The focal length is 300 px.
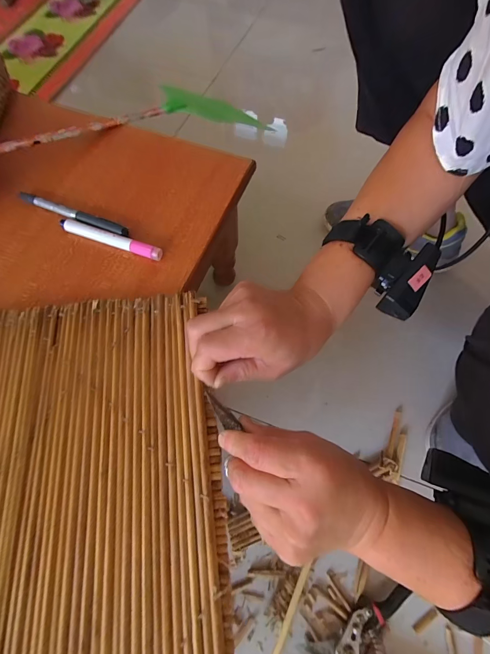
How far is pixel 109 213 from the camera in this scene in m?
0.332

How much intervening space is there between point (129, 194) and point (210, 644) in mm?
398

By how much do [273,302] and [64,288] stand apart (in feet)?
0.683

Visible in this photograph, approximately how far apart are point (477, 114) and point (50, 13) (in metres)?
1.285

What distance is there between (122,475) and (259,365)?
13.2 centimetres

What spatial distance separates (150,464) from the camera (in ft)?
0.756

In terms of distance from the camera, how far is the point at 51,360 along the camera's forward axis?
256 millimetres

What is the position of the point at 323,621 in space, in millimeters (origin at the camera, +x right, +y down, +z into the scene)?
(99, 368, 382)

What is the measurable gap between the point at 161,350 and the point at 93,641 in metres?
0.195

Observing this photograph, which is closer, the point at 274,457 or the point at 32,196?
the point at 274,457

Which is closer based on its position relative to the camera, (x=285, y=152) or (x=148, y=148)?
(x=148, y=148)

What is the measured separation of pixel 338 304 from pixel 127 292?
20.0cm

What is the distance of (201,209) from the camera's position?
0.342 m

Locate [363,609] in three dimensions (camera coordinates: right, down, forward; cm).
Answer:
(14.6, 34.7, 37.5)

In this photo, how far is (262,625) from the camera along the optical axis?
38.4 cm

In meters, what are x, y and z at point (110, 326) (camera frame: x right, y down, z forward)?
(-0.119, 0.000, 0.270)

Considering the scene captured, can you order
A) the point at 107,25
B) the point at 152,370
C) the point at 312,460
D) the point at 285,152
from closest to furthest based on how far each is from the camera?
the point at 312,460, the point at 152,370, the point at 285,152, the point at 107,25

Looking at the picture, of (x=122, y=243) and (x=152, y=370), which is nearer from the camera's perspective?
(x=152, y=370)

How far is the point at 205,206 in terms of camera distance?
0.344 meters

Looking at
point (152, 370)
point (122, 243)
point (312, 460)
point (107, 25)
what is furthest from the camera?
point (107, 25)

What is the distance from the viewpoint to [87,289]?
30.1 centimetres

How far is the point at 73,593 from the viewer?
0.678ft

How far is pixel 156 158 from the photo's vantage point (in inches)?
14.44
